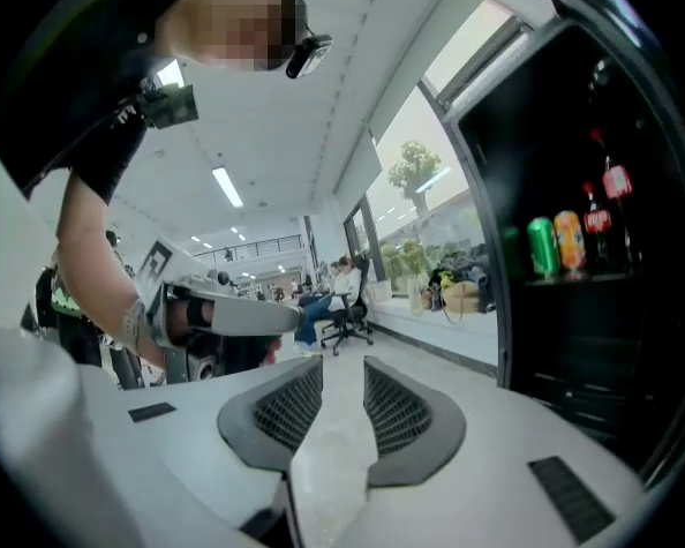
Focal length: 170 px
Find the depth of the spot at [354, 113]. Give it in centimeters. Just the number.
163.7
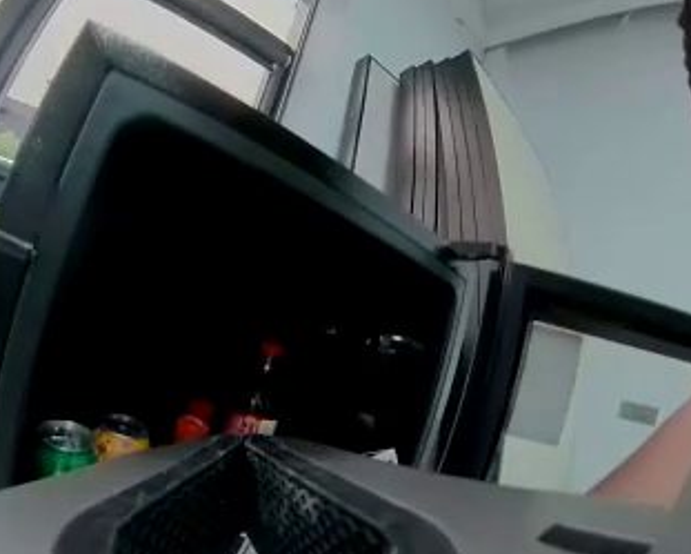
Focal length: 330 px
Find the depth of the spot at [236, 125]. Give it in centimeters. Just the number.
15.4
